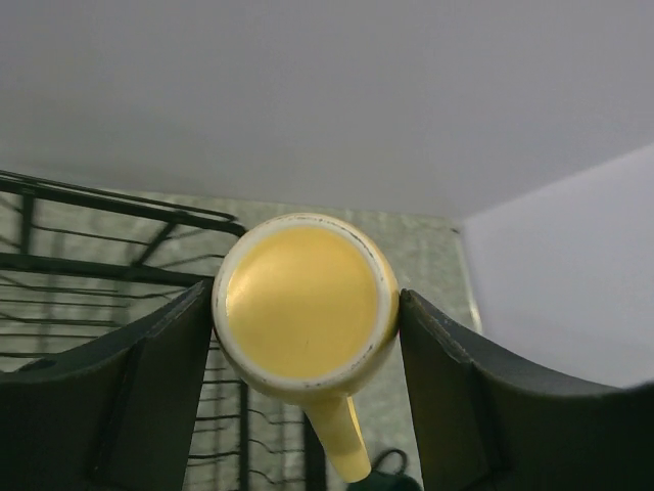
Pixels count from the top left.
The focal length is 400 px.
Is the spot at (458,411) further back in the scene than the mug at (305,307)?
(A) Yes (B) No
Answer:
(B) No
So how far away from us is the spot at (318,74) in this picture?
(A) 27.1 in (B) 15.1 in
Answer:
(B) 15.1 in
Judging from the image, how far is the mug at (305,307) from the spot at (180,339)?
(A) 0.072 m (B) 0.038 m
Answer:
(B) 0.038 m
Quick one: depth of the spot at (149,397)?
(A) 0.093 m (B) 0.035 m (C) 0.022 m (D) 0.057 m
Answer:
(A) 0.093 m
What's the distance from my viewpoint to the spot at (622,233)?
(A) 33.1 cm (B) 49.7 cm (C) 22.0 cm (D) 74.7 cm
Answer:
(D) 74.7 cm
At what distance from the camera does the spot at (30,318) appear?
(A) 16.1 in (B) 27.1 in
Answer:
(A) 16.1 in
